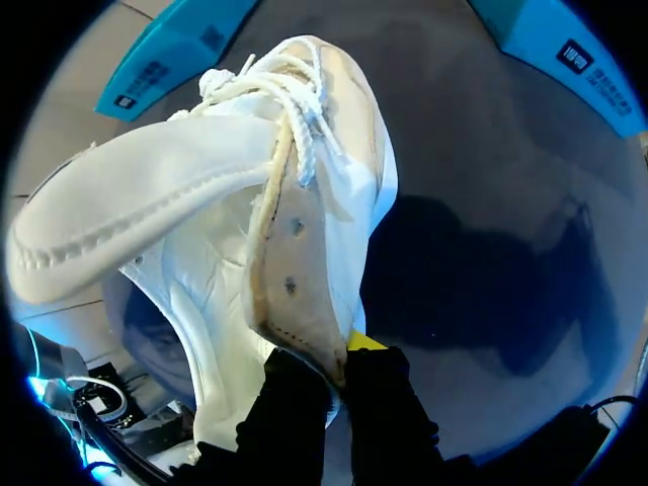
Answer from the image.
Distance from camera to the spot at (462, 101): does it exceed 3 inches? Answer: yes
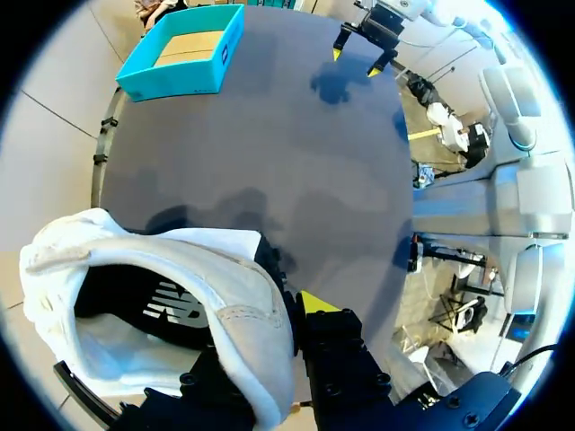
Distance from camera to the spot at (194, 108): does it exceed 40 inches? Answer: no
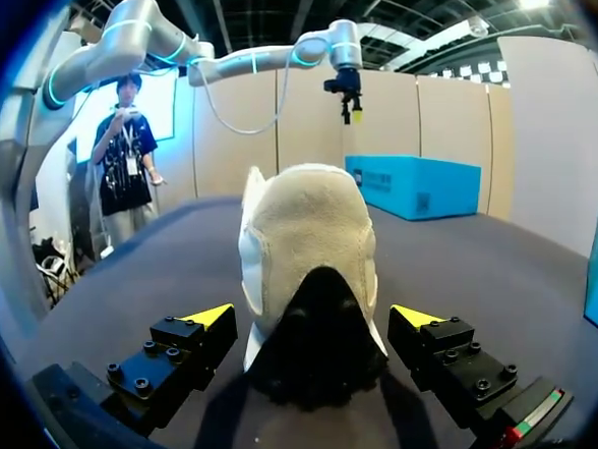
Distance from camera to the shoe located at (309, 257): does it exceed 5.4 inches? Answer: no
